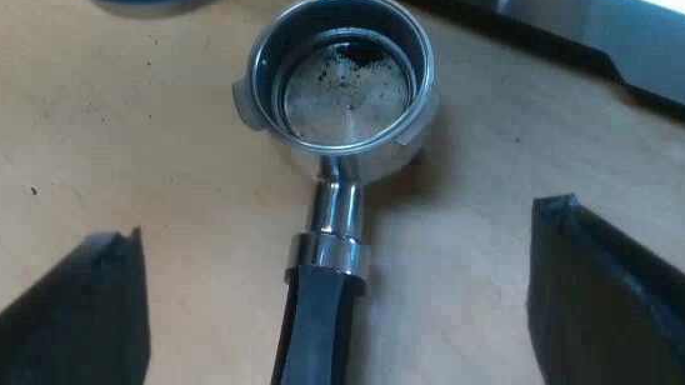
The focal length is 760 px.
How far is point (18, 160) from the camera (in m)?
0.312
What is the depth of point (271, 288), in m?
0.268
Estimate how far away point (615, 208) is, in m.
0.269
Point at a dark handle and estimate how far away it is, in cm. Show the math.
Location: (318, 315)
Opposite edges: (283, 323), (350, 333)
Size in the image = √((350 − 283)² + (333 − 323)²) = 68 px
Actual size ≈ 2.0 cm
Distance from the camera = focal length × actual size / size in the image = 760 × 2.0 / 68 = 22.4 cm
